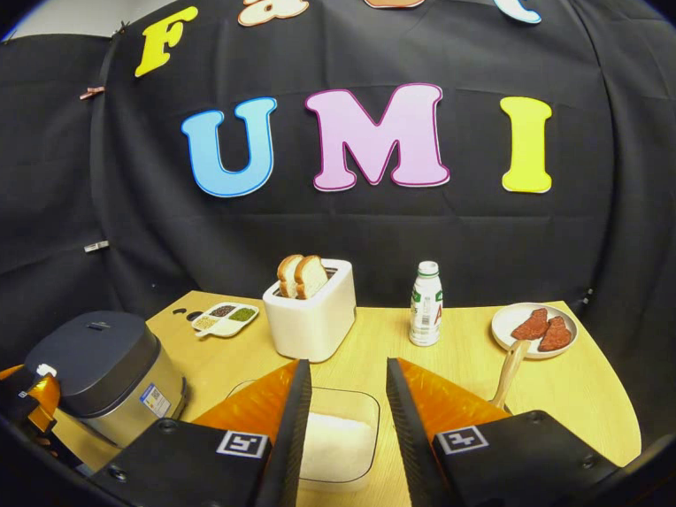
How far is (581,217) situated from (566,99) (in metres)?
0.412

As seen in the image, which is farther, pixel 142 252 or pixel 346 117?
pixel 142 252

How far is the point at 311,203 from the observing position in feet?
2.456

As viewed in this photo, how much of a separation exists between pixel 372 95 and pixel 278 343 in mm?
703

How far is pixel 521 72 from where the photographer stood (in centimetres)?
51.7

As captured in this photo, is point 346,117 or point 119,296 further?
point 119,296

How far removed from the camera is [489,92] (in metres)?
0.563

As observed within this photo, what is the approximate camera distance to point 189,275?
2.812 feet

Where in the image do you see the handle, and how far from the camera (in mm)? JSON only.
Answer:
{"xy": [507, 371], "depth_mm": 256}

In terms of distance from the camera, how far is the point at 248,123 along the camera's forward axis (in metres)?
0.692

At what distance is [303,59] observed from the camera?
61.0 centimetres

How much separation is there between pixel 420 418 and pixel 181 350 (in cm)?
62.6

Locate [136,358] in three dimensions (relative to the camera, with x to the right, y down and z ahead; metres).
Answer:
(-0.269, 0.165, 0.285)

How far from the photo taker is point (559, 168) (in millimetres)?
587

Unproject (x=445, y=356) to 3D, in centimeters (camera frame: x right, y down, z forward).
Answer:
(20.6, 23.0, 49.2)

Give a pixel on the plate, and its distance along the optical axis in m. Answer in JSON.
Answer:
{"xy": [503, 326], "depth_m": 0.520}

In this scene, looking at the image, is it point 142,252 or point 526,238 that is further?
point 142,252

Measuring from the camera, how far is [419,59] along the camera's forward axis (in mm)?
566

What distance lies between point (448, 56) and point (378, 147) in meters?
0.377
